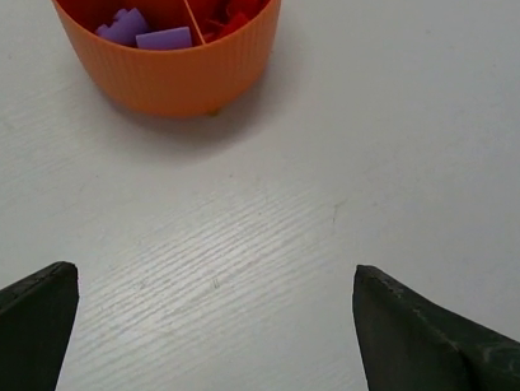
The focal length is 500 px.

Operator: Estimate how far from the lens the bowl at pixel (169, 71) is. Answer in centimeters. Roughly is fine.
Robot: 30 centimeters
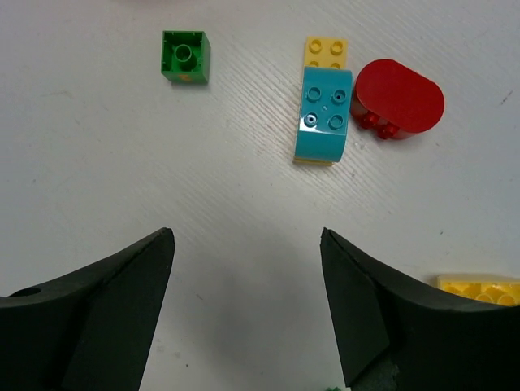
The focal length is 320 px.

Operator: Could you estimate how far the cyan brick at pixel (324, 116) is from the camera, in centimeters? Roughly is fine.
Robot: 21 centimeters
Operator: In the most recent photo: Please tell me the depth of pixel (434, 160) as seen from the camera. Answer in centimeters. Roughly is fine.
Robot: 25 centimeters
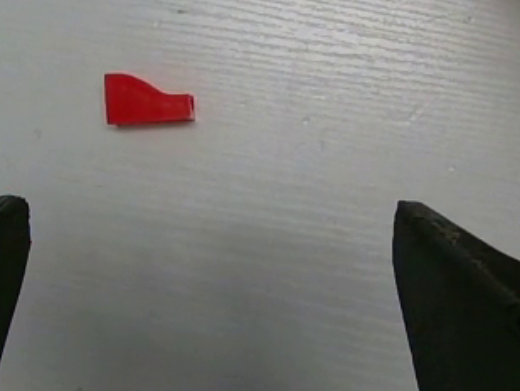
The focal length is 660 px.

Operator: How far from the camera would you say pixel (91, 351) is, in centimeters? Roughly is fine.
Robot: 27 centimeters
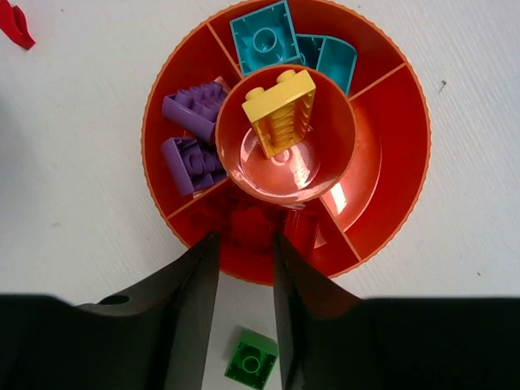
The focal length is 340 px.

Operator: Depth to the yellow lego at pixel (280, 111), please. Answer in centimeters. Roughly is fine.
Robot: 15 centimeters
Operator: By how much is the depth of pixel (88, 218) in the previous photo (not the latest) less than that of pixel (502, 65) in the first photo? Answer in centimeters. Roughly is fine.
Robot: 15 centimeters
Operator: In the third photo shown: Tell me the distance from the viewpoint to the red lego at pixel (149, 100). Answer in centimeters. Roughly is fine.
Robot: 25 centimeters
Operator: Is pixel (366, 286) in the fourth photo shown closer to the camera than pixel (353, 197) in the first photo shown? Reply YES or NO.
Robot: YES
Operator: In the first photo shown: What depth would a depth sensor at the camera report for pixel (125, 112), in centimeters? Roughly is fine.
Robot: 37 centimeters
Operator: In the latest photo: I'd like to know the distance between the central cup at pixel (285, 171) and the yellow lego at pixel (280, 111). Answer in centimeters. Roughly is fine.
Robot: 3 centimeters
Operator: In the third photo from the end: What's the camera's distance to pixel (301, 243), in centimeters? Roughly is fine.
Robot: 26 centimeters
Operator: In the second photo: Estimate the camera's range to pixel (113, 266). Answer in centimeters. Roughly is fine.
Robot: 10 centimeters
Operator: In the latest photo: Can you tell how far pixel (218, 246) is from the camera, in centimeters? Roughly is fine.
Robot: 14 centimeters
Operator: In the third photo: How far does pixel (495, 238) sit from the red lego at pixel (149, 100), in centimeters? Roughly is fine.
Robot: 14 centimeters
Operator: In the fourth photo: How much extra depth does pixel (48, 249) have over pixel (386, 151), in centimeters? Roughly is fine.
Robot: 7 centimeters
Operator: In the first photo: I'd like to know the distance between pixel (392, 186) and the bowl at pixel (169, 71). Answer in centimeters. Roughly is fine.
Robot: 18 centimeters
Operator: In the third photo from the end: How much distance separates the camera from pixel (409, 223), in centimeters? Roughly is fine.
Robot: 25 centimeters
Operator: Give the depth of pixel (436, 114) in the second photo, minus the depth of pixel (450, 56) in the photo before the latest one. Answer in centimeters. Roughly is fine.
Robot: -4 centimeters
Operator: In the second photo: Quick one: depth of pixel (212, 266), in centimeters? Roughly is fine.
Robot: 26 centimeters
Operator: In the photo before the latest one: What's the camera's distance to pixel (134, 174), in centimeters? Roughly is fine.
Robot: 26 centimeters
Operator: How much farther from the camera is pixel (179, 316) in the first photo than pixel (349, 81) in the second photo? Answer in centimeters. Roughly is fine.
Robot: 11 centimeters
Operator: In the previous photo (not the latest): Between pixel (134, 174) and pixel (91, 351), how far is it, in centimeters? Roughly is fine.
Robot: 7 centimeters
